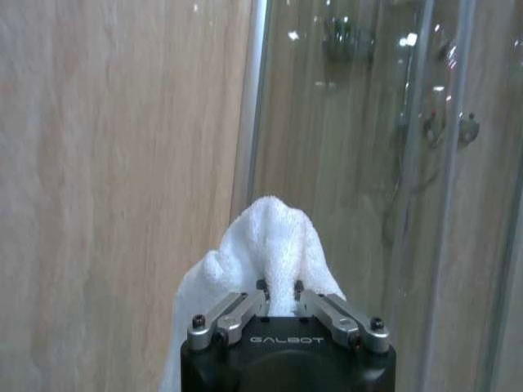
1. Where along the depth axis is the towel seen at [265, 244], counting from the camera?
18.6 cm
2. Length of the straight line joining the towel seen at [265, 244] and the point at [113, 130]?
26.2 cm
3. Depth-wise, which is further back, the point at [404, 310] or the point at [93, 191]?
the point at [404, 310]
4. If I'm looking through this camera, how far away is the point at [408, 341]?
50.8 cm
